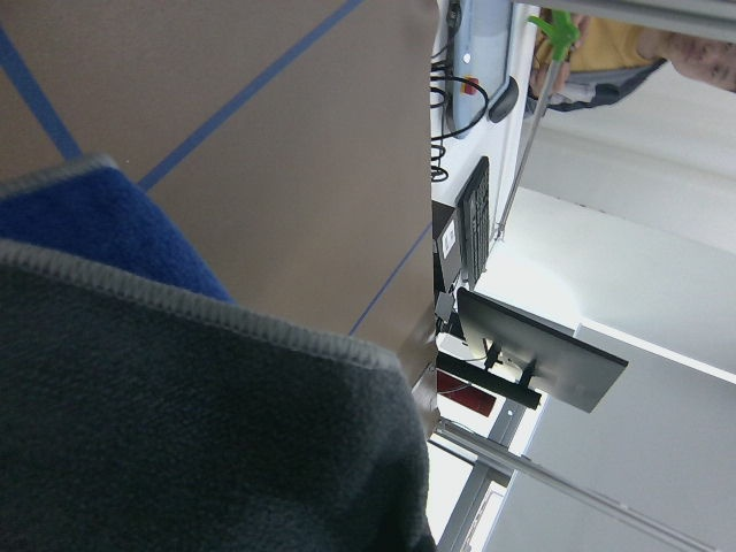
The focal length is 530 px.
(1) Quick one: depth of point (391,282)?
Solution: Somewhere near 78.5 centimetres.
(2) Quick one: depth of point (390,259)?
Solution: Somewhere near 74.6 centimetres.
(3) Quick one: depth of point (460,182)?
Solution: Somewhere near 118.8 centimetres.
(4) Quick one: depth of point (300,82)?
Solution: Somewhere near 43.4 centimetres.
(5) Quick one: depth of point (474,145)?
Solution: Somewhere near 117.4 centimetres.
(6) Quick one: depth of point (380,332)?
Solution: Somewhere near 82.1 centimetres.
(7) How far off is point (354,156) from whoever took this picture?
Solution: 55.5 centimetres or so.
